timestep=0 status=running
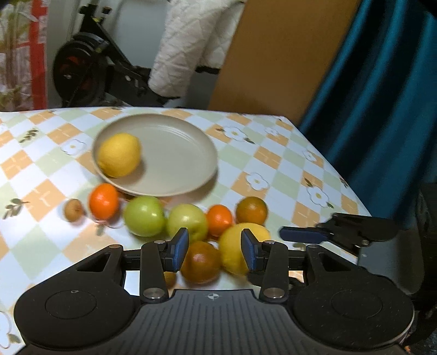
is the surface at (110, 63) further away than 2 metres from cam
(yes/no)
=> No.
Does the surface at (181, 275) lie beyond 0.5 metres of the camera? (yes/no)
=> No.
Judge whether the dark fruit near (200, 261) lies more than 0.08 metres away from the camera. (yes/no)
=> Yes.
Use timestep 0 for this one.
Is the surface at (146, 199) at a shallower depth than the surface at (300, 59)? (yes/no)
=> Yes.
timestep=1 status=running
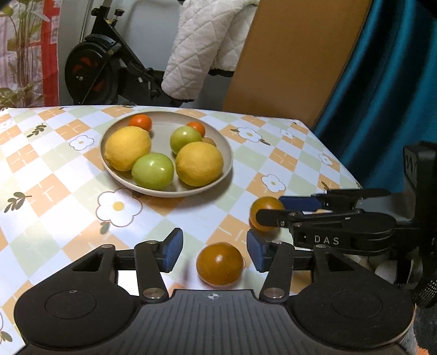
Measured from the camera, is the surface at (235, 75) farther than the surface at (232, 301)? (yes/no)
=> Yes.
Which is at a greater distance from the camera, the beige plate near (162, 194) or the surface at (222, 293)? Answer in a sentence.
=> Comparing how far the beige plate near (162, 194) and the surface at (222, 293) are from the camera, the farther is the beige plate near (162, 194).
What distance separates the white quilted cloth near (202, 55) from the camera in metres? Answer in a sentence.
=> From where the picture was taken, the white quilted cloth near (202, 55) is about 0.629 metres away.
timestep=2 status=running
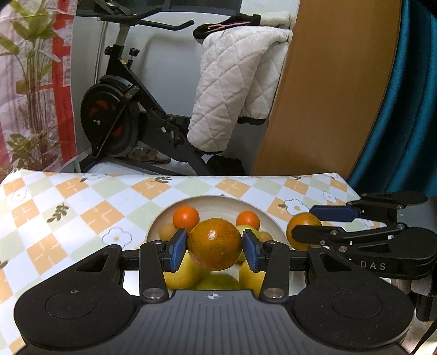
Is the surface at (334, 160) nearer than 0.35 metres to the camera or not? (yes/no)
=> No.
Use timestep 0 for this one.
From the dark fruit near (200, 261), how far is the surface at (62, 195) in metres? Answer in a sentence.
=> Going straight from the dark fruit near (200, 261) to the surface at (62, 195) covers 0.201 metres.
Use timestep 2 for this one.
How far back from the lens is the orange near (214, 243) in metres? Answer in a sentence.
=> From the lens, the orange near (214, 243) is about 0.135 metres away.
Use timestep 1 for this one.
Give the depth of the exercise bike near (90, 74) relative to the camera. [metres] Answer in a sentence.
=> Relative to the camera, the exercise bike near (90, 74) sits at a depth of 0.894 metres.
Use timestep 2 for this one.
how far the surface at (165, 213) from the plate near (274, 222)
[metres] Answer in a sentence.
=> The segment joining the surface at (165, 213) and the plate near (274, 222) has a length of 0.162 metres.
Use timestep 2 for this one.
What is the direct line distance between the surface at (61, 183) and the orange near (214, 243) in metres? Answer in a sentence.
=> The real-world distance between the surface at (61, 183) and the orange near (214, 243) is approximately 0.347 metres.
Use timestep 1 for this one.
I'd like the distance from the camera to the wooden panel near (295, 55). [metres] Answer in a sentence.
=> In camera coordinates, the wooden panel near (295, 55) has a depth of 0.479 metres.
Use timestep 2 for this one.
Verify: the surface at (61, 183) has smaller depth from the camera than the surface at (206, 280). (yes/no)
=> No.
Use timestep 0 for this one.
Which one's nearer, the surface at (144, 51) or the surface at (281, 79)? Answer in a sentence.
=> Weighing the surface at (144, 51) against the surface at (281, 79) for camera distance, the nearer is the surface at (281, 79).
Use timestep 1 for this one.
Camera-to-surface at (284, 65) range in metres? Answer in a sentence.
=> The surface at (284, 65) is at a depth of 0.510 metres.
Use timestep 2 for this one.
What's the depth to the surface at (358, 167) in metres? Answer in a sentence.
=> The camera is separated from the surface at (358, 167) by 0.528 metres.
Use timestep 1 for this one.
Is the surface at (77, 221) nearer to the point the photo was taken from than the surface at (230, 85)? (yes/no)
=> Yes.
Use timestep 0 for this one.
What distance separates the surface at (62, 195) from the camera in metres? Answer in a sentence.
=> Along the camera's viewing axis, the surface at (62, 195) is 0.217 metres out.
